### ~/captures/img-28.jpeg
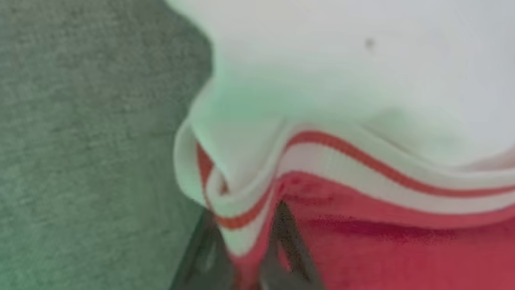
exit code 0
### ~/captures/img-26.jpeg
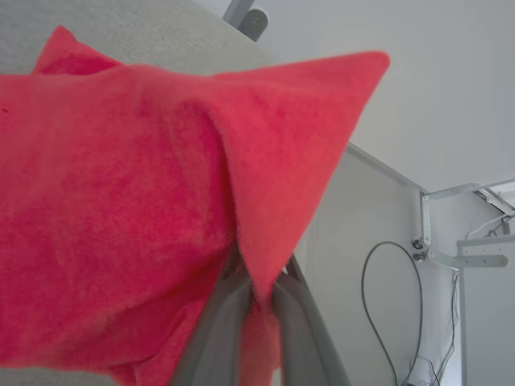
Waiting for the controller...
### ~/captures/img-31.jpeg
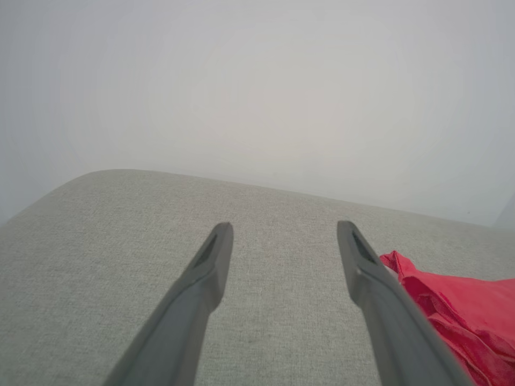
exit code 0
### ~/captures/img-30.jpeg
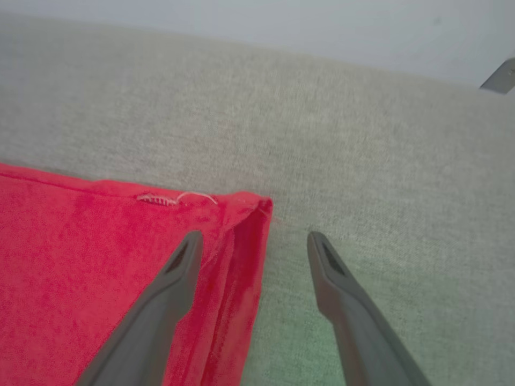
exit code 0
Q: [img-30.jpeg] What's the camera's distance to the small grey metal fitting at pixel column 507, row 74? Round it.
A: Approximately 13 inches.
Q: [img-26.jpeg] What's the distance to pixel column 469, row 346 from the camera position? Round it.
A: I'd estimate 32 inches.
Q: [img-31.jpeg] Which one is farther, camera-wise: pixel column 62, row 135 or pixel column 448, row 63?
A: The more distant is pixel column 62, row 135.
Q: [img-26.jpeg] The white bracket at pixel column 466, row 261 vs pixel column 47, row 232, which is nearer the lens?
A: It's pixel column 47, row 232.
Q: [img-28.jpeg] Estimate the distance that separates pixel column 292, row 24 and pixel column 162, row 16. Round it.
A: 1 inch
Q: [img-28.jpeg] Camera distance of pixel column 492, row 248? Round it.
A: Pixel column 492, row 248 sits about 5 inches away.
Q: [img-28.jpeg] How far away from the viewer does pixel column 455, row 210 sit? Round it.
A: Close to 4 inches.
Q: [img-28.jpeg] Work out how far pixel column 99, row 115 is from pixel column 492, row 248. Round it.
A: Close to 4 inches.
